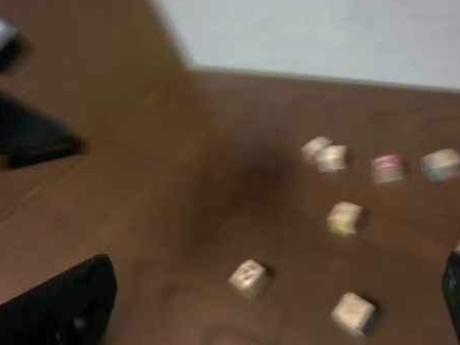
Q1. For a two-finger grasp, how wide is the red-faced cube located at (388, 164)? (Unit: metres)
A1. 0.046

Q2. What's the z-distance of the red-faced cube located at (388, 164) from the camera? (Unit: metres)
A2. 0.501

